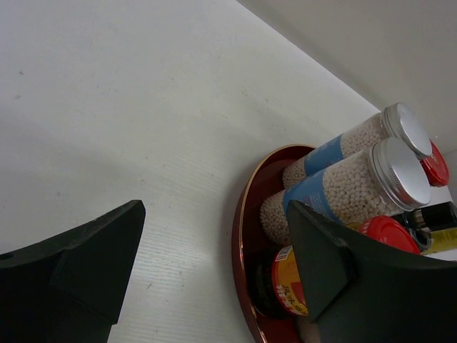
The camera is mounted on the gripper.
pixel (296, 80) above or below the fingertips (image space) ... above
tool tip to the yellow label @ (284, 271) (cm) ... 11.1
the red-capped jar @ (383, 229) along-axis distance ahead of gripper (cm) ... 0.5
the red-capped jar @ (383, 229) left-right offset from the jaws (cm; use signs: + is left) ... -10.9
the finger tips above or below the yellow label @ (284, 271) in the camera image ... above
